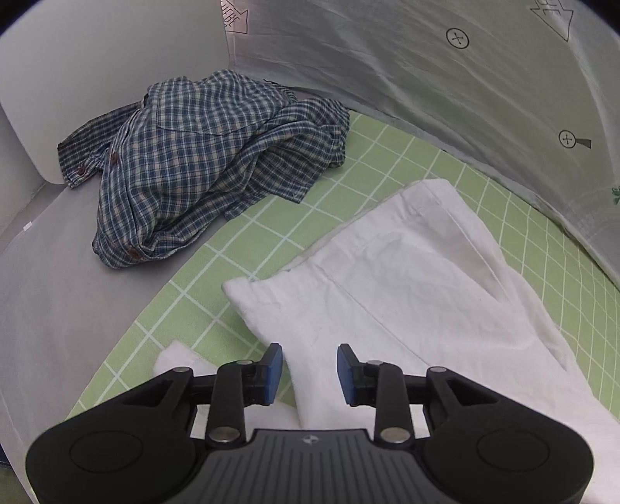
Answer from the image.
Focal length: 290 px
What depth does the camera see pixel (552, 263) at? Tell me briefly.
10.6 in.
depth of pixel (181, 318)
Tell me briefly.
8.6 in, roughly.
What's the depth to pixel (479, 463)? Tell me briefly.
Estimated at 1.7 in.
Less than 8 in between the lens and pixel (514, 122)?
no
